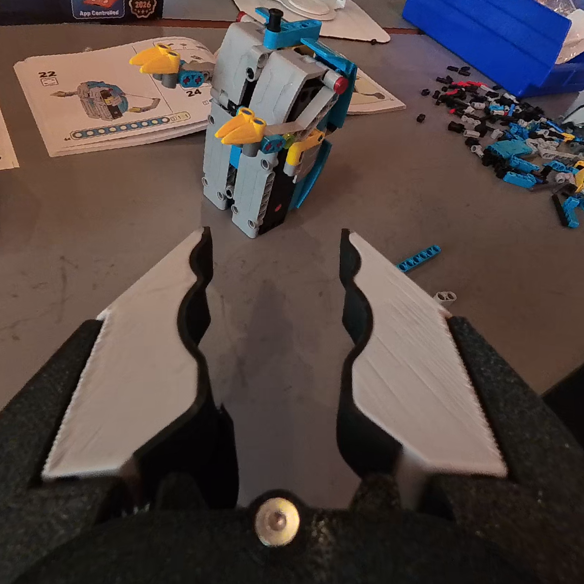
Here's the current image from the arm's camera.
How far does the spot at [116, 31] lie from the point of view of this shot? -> 0.38 m
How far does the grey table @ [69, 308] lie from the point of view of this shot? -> 0.20 m
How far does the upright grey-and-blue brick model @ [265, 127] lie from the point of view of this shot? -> 0.17 m
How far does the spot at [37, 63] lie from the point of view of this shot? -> 0.31 m
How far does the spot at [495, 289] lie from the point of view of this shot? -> 0.30 m
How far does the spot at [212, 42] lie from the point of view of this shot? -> 0.42 m
